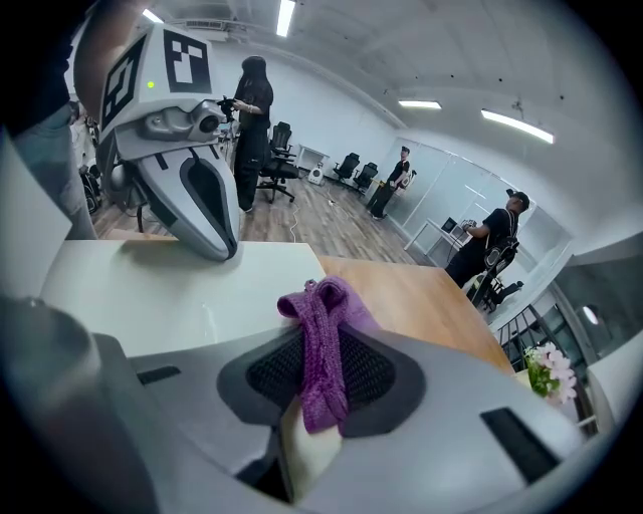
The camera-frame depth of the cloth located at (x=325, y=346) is 8.9 cm.
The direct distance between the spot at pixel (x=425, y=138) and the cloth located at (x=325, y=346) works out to 523.8 cm.
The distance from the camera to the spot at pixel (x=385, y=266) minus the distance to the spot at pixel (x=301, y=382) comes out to 28.6 cm.
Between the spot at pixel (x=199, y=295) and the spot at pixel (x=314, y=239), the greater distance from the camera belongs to the spot at pixel (x=314, y=239).
